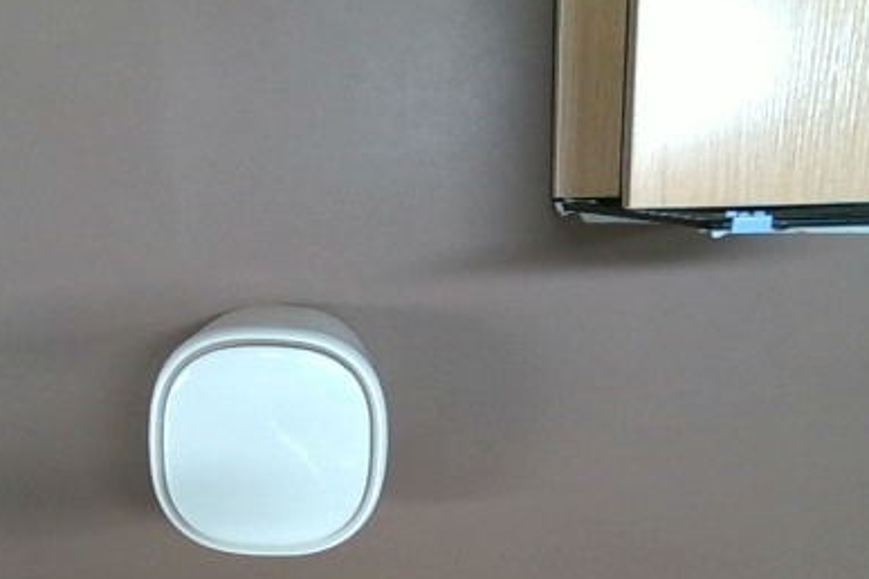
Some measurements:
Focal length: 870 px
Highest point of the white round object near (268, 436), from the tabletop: 5.3 in
